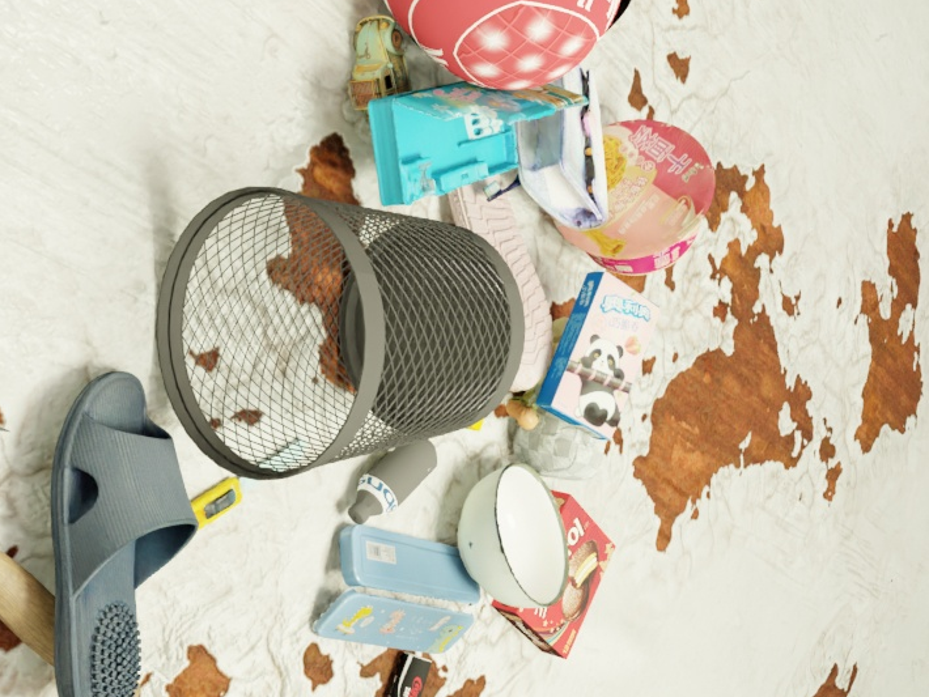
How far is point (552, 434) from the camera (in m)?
1.242
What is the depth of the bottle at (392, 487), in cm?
115.3
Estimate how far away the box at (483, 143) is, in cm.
108.0
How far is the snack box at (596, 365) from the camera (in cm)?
123.3
